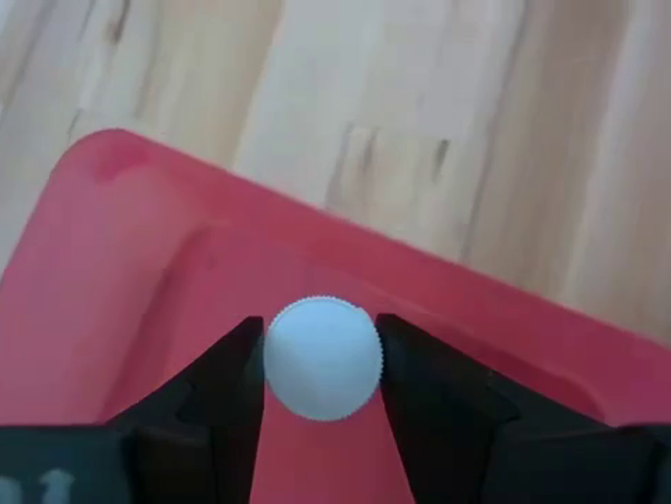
fingertips → the large white cap:
12 mm
